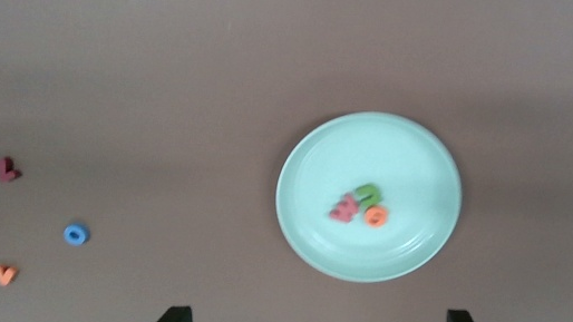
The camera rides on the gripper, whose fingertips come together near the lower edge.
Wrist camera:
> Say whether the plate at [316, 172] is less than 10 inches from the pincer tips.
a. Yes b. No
b
